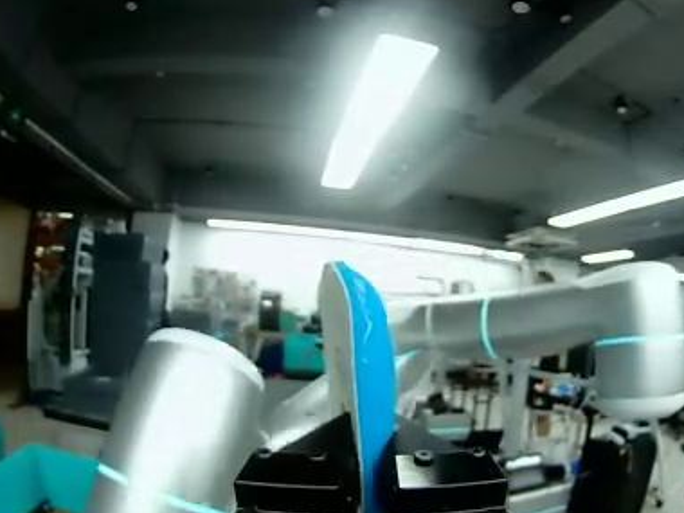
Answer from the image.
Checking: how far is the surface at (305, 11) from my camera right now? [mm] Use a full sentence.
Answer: The camera sees the surface at (305, 11) at a depth of 2123 mm.
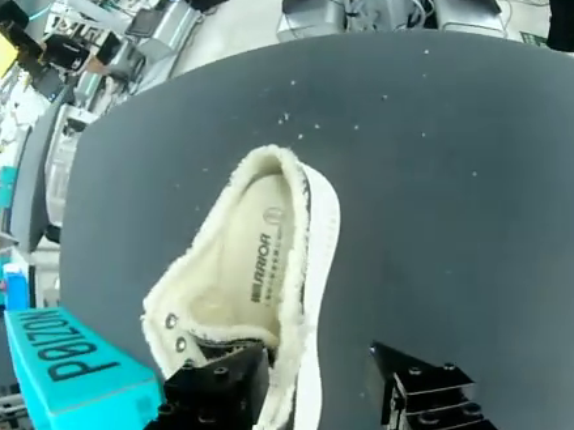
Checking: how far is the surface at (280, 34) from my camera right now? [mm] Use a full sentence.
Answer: The camera sees the surface at (280, 34) at a depth of 861 mm.
